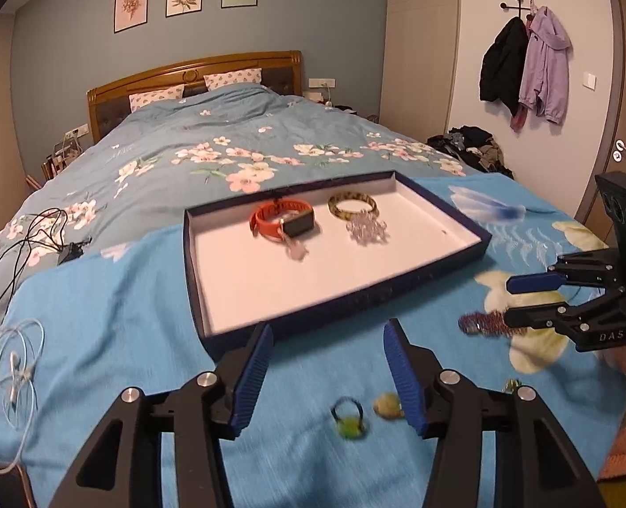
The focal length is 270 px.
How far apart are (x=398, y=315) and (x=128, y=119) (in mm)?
2020

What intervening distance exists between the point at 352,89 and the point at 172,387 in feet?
8.803

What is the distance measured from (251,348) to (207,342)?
81 mm

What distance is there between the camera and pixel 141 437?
0.052 m

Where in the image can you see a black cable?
[18,246]

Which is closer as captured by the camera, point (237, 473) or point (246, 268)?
point (237, 473)

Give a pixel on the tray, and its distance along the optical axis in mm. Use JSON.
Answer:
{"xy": [324, 303], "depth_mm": 185}

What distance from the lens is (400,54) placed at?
188.1cm

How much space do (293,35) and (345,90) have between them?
74.4 centimetres

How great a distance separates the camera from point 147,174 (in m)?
0.558

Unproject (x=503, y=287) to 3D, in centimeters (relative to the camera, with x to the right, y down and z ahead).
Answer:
(19.8, 3.4, 23.3)

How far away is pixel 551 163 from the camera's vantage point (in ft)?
3.469

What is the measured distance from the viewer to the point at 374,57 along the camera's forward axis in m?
2.065

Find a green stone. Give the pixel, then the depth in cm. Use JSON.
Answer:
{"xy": [351, 422], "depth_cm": 13.8}

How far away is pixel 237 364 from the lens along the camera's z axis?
8.7cm

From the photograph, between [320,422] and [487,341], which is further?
[487,341]

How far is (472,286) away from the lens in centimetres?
23.6

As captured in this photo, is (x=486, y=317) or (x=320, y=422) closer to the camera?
(x=320, y=422)

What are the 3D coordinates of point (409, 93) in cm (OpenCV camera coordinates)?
(82.7, -142.4, 199.7)

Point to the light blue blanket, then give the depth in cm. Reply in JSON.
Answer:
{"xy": [117, 307], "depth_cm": 20.3}

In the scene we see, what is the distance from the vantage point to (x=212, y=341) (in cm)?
16.2

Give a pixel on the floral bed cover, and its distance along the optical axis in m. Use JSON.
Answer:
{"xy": [235, 148], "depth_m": 0.786}
